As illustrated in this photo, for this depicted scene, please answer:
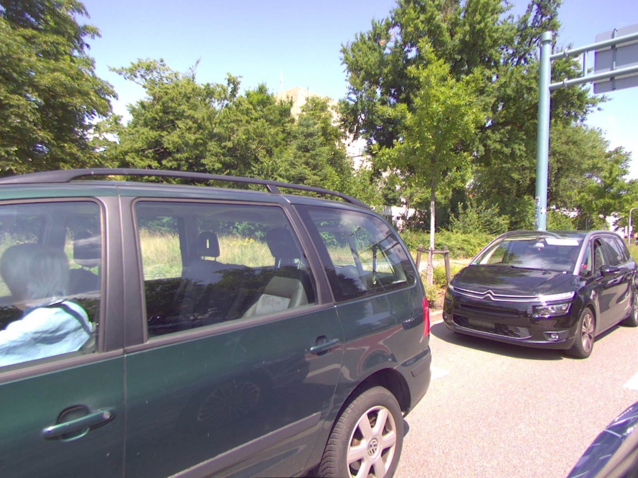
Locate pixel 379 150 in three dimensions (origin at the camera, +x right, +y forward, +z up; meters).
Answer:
(1.28, 8.59, 1.84)

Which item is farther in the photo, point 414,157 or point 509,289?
point 414,157

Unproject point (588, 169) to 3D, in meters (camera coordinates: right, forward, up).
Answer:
(24.10, 36.89, 6.01)

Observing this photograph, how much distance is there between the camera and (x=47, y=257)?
4.84 ft

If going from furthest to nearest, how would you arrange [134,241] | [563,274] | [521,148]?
[521,148]
[563,274]
[134,241]

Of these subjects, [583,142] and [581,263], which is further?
[583,142]

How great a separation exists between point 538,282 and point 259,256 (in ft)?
14.2

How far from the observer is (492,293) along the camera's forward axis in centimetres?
526

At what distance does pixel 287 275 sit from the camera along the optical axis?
3.74 metres

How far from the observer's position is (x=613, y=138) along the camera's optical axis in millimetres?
48293

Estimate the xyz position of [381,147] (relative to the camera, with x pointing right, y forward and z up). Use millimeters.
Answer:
(1338, 8664, 1904)

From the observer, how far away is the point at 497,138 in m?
23.8

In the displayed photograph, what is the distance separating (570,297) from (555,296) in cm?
15

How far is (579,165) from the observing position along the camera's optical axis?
37.7 metres

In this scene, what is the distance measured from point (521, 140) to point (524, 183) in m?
13.1

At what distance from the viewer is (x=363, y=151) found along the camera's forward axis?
9096mm

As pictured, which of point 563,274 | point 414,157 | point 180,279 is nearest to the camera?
point 180,279

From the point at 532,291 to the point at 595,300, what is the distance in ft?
3.19

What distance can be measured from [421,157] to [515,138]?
18172 mm

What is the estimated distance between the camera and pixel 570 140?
35097 mm

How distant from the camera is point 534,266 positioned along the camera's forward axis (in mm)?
5691

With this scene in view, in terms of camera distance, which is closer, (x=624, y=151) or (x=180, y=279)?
(x=180, y=279)

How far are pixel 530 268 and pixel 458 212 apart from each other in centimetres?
2187
